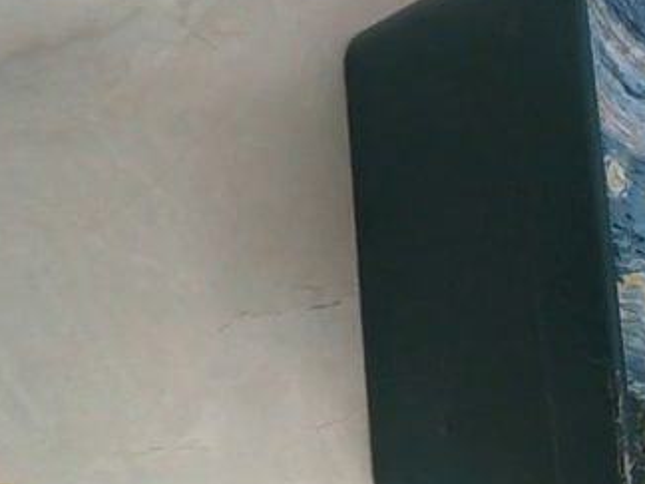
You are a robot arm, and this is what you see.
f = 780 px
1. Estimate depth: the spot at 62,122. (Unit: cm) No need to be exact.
16 cm
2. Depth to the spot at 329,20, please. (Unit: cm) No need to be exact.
20 cm
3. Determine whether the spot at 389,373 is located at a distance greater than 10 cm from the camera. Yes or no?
yes
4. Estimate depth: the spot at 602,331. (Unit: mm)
128 mm
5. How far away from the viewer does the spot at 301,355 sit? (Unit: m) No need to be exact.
0.18 m
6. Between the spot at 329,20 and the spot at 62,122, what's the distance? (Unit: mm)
73 mm
